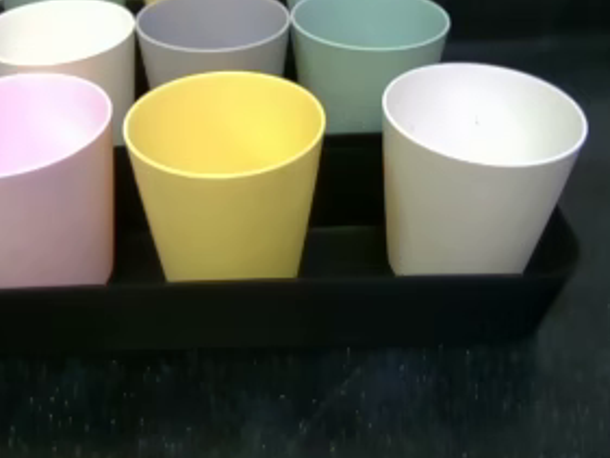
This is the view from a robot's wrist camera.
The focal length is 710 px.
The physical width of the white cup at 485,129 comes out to 6 cm.
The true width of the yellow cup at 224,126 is 6 cm.
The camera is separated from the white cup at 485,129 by 30 cm.
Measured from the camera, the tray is 27 cm away.
